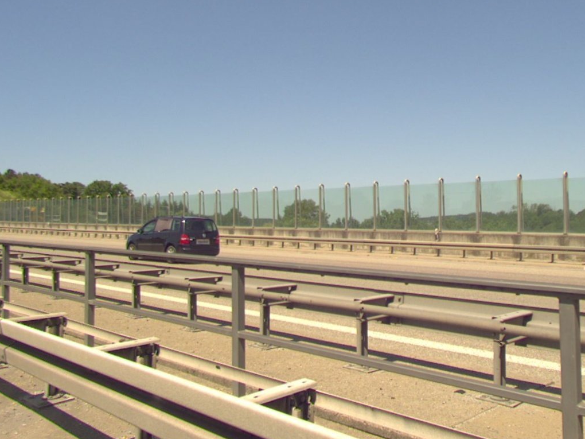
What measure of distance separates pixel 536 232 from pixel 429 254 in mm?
5374

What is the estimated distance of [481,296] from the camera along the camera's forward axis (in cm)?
1145

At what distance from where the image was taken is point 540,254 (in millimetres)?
22859

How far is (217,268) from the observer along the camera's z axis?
60.0 ft

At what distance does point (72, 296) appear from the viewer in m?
10.2

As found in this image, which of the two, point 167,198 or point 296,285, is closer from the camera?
point 296,285

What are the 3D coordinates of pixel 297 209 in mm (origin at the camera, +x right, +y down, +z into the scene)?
(333, -579, 34004)

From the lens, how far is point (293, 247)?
33.9m

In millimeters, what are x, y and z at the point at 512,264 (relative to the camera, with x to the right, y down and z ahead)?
(8727, 1741, 21981)

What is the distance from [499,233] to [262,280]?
45.4 ft

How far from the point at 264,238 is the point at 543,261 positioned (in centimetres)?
1158

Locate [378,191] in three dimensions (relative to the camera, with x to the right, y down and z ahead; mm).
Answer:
(4555, -1450, 29785)

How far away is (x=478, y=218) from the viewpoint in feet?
82.3

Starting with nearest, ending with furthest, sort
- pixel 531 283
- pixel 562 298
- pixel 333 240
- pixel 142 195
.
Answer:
pixel 562 298 → pixel 531 283 → pixel 333 240 → pixel 142 195

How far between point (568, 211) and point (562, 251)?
6.63 ft

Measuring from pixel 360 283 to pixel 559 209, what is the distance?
12.5 m

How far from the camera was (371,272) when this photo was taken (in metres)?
17.5

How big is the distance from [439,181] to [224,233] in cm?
1247

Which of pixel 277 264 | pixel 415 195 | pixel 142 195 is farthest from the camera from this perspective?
pixel 142 195

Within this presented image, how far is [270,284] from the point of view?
13.7 meters

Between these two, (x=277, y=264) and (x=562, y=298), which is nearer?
(x=562, y=298)

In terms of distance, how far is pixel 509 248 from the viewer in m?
22.7
